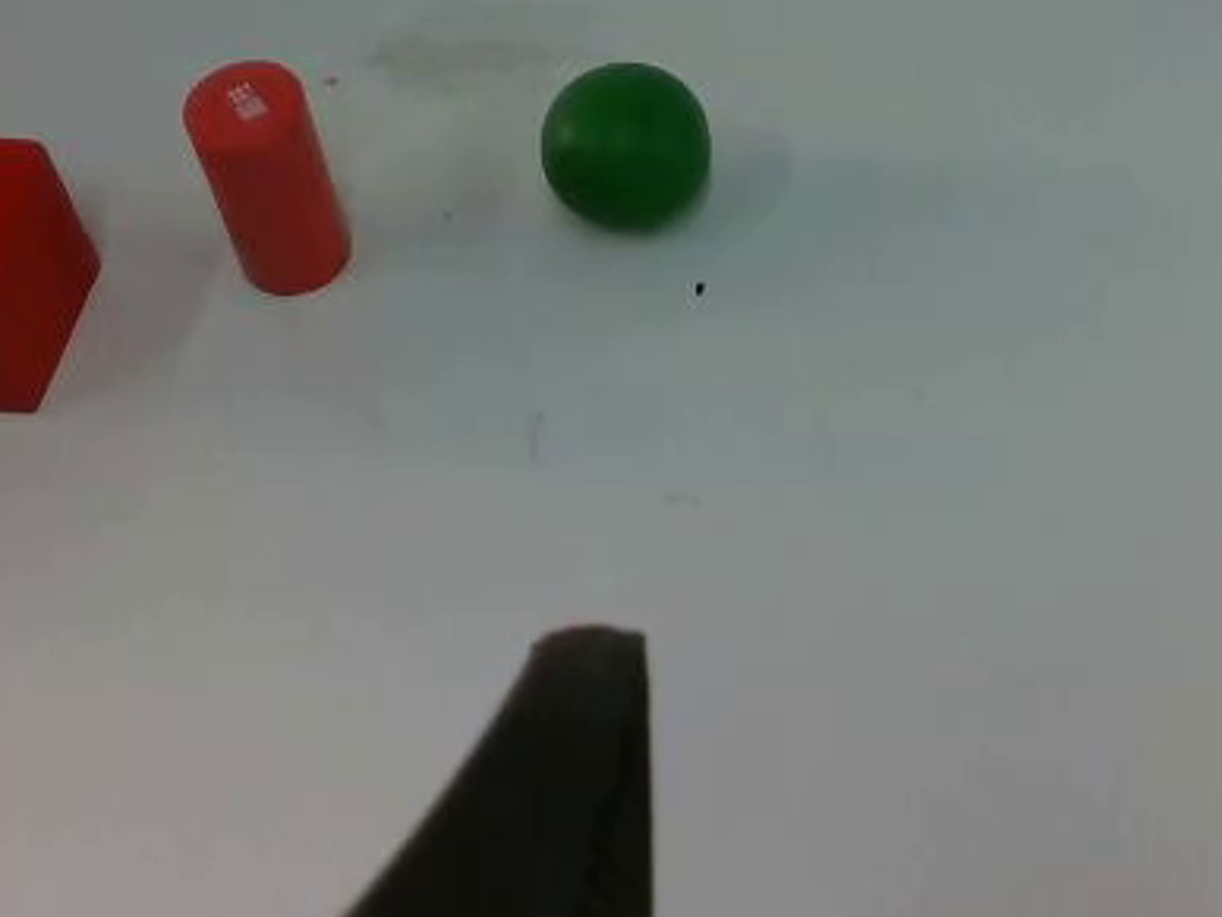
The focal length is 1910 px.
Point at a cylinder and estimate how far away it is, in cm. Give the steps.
Position in the image: (247, 111)
Edges: (215, 200), (323, 157)
Size in pixels = √((323 − 215)² + (200 − 157)²) = 116 px
Actual size ≈ 2.8 cm
Depth = focal length × actual size / size in pixels = 1910 × 2.8 / 116 = 46.1 cm
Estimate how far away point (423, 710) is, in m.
0.42
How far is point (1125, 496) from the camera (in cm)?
44.5
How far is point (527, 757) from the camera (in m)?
0.10
